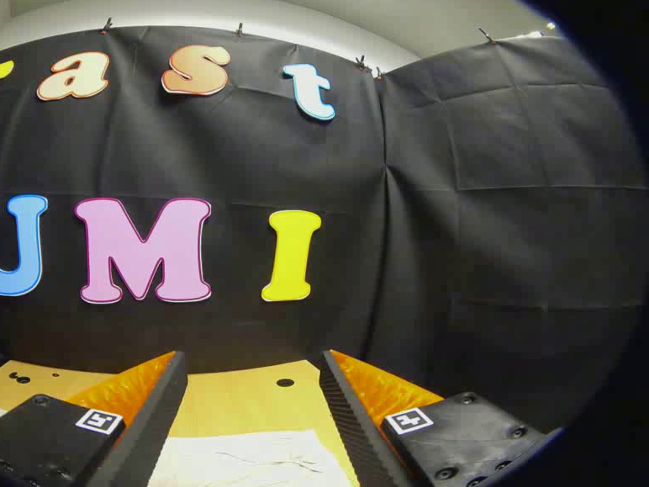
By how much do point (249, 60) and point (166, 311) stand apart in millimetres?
917

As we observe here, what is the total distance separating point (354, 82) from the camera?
953mm

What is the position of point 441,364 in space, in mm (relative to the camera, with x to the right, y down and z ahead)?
(472, 492, 847)

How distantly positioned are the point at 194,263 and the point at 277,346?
0.435m

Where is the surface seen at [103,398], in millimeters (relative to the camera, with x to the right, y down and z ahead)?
(-80, 74, 63)

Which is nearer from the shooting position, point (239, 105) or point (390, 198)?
point (239, 105)

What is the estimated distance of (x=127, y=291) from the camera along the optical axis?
0.538m

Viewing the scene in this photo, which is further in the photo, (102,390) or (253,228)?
(253,228)

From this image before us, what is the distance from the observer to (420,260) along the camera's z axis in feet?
3.218

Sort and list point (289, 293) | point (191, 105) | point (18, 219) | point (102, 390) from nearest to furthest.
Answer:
point (102, 390) < point (18, 219) < point (191, 105) < point (289, 293)

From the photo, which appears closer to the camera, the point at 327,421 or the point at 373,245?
the point at 327,421

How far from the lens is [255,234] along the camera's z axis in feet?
2.421

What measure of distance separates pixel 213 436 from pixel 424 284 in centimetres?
86.3

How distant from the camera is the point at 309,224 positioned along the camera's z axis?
851mm

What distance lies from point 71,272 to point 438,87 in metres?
1.472

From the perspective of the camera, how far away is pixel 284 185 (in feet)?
2.559

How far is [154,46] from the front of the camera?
1.523 ft

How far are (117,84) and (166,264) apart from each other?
1.936ft

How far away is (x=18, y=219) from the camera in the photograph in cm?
31.4

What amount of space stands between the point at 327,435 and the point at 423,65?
1.530m

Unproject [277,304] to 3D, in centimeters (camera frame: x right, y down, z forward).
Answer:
(-14.0, 21.6, 81.7)

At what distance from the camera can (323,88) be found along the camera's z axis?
2.791 ft

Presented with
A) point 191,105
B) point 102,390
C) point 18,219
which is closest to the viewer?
point 102,390
